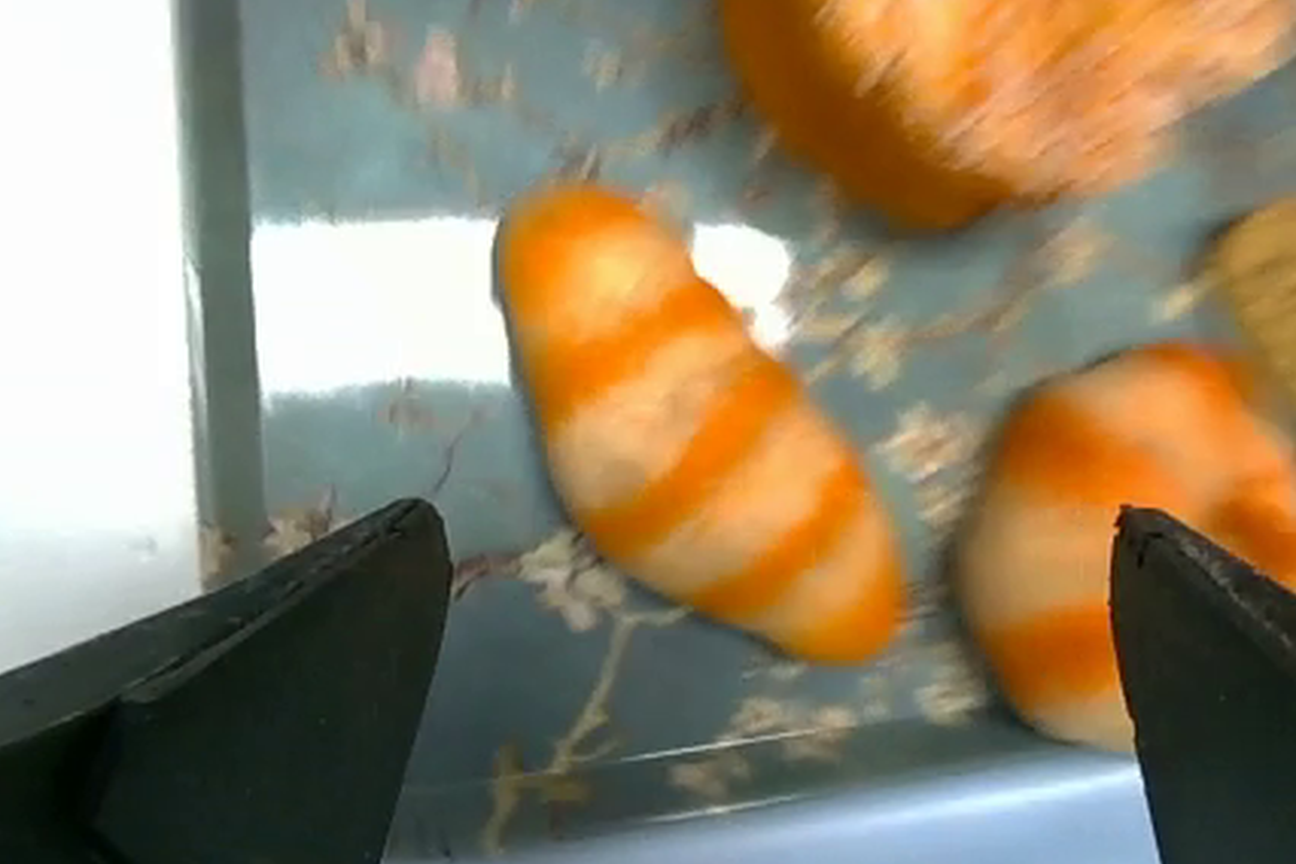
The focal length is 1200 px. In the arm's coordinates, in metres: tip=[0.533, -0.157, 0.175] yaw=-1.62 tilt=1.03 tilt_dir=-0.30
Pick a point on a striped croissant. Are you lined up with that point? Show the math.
Striped croissant: at (695, 433)
Going straight down, the gripper lands at: (580, 524)
Error right in the picture ≈ 0.020 m
Error up in the picture ≈ 0.020 m
Picture right, in the arm's axes = (cos(yaw), sin(yaw)) = (cos(-1.62), sin(-1.62)) = (-0.049, -0.999)
Picture up, in the arm's axes = (-sin(yaw), cos(yaw)) = (0.999, -0.049)
Move = error right × picture right + error up × picture up = 0.020 × (-0.049, -0.999) + 0.020 × (0.999, -0.049) = (0.019, -0.021) m
New position = tip + move = (0.533, -0.157) + (0.019, -0.021) = (0.552, -0.178) m
Length of the move = √(0.019² + (-0.021)²) = 0.028 m
Lined up (within 0.02 m)? 0.028 ≥ 0.02, so no
